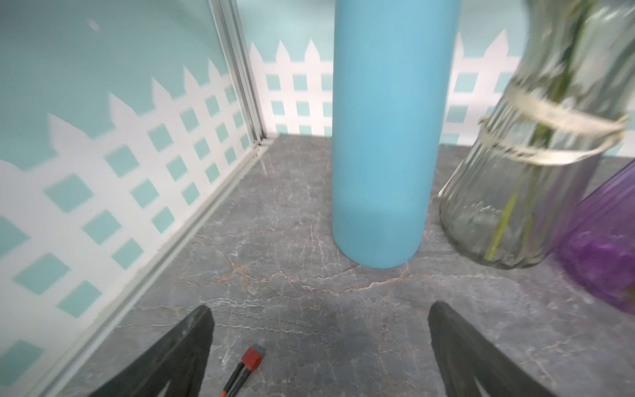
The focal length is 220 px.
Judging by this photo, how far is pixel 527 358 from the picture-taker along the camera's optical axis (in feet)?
0.558

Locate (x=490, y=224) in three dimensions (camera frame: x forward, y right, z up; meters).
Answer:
(0.198, 0.152, -0.027)

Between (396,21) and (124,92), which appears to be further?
(124,92)

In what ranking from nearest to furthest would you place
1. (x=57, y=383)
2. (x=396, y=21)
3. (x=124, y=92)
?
(x=396, y=21)
(x=57, y=383)
(x=124, y=92)

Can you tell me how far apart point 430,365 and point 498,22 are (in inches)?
16.72

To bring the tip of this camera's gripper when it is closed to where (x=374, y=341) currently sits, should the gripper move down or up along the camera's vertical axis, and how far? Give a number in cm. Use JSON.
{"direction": "down", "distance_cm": 6.6}

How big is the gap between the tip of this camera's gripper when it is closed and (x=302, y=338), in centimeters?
11.9

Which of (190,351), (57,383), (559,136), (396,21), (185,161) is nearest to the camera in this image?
(190,351)

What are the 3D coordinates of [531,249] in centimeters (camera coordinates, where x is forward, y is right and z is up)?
(20.6, 19.6, -5.0)

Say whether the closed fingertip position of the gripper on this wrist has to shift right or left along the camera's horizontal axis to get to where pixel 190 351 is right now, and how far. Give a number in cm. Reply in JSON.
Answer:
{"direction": "left", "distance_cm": 4.8}

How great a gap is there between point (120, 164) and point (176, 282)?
16.2 centimetres

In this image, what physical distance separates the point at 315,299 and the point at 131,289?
0.226 m

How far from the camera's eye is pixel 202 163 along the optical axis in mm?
408

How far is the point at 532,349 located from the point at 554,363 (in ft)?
0.042

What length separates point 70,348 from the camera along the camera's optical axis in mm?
221

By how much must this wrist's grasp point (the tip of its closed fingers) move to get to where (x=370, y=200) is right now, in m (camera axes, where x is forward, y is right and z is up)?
(0.078, 0.039, 0.045)

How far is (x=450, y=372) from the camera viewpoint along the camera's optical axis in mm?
82

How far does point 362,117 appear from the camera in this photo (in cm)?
14.1

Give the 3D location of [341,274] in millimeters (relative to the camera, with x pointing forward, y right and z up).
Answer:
(233, 22, -80)

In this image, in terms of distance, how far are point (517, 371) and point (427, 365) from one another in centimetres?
13.9

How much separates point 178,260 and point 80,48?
0.235 m

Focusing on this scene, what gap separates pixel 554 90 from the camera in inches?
5.36

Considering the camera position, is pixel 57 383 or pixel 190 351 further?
pixel 57 383

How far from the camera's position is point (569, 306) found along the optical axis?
195mm

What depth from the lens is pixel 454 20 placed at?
11.6 cm

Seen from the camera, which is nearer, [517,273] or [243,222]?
[517,273]

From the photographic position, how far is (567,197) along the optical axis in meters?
0.169
